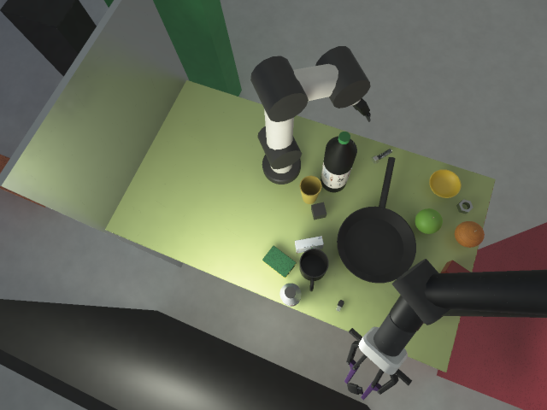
<question>Say whether the box at (308, 244) is located less than 70cm from the camera that shot this.</question>
<answer>No.</answer>
<question>Estimate depth: the bowl at (444, 184). (in centimeters)</question>
<answer>Approx. 121.1cm.</answer>
<question>Estimate the true distance between the block at (318, 211) and the bowl at (444, 184). (in centimeters)</question>
<answer>Approx. 43.4cm.</answer>
<question>What distance separates the block at (318, 211) from the camera in centimeters?</question>
<answer>Approx. 117.2cm.</answer>
<question>Next, the distance between the box at (308, 244) and the mug at (313, 266). (in centimeters)</question>
<answer>Approx. 8.7cm.</answer>
<question>Tell me how far into the scene the spot at pixel (17, 136) sits, measured from the camera. (in centimeters)</question>
<answer>Approx. 239.8cm.</answer>
<question>The spot at pixel (494, 261) is how far from the spot at pixel (389, 251) in centimeters?</question>
<answer>Approx. 81.1cm.</answer>
